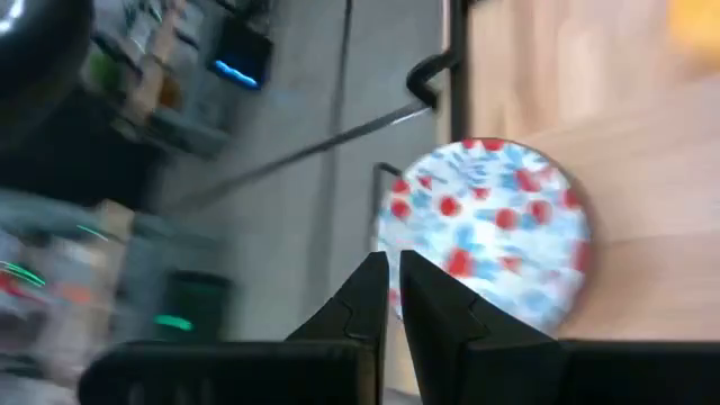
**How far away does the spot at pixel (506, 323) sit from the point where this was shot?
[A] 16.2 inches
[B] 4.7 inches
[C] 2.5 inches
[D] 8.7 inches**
C

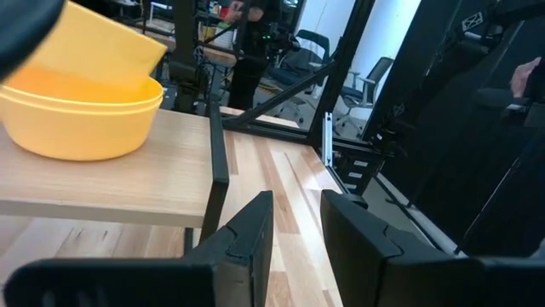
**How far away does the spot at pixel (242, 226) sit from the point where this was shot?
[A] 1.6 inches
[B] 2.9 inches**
B

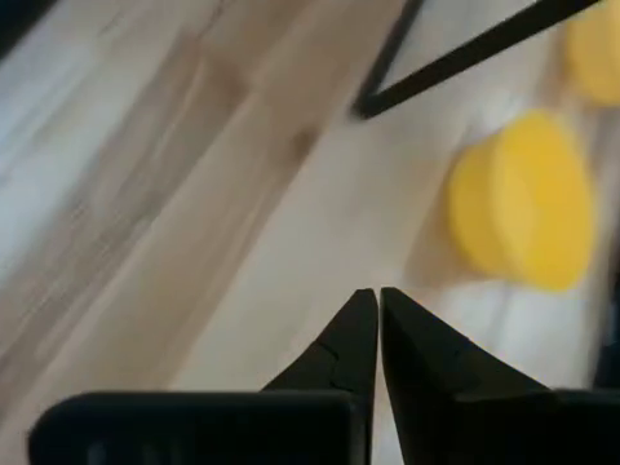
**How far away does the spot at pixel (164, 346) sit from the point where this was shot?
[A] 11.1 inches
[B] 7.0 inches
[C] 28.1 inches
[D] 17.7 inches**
B

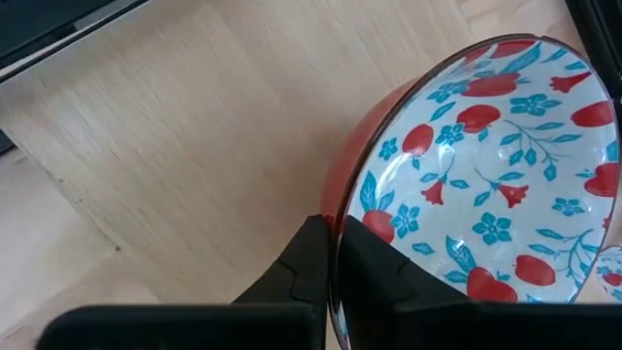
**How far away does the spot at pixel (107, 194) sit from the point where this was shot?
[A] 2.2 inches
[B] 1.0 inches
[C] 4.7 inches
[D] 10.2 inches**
C

